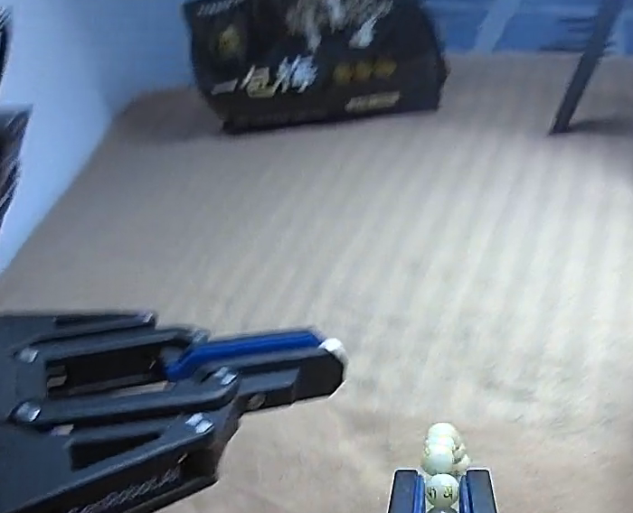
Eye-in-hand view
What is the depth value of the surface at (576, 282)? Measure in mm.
Close to 299 mm.
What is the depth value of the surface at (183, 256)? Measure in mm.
Close to 464 mm.
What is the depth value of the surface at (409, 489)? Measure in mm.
Close to 103 mm.
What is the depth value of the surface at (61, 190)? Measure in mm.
Close to 682 mm.
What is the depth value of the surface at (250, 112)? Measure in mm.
Close to 550 mm.
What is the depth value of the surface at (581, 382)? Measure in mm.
Close to 252 mm.
